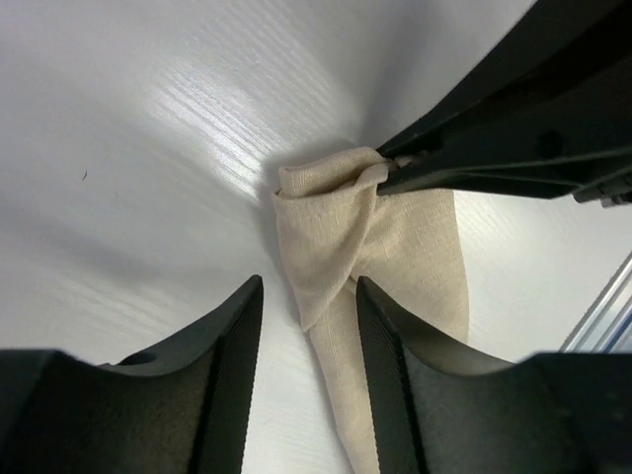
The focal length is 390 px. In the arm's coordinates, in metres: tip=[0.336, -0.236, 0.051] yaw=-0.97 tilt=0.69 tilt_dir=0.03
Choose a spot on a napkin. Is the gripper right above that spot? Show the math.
Napkin: pixel (336, 227)
Where the gripper would land: (281, 260)
Offset right in the picture ≈ 0.023 m
Offset up in the picture ≈ 0.016 m
Picture right, in the arm's axes = (cos(yaw), sin(yaw)) = (cos(-0.97), sin(-0.97)) = (0.565, -0.825)
Picture up, in the arm's axes = (-sin(yaw), cos(yaw)) = (0.825, 0.565)
Move = offset right * picture right + offset up * picture up = 0.023 * (0.565, -0.825) + 0.016 * (0.825, 0.565) = (0.026, -0.010) m
Target = tip + move = (0.336, -0.236) + (0.026, -0.010) = (0.362, -0.246) m
Length of the move = sqrt(0.026^2 + (-0.010)^2) = 0.028 m
Lined up (within 0.02 m)? 0.028 >= 0.02, so no
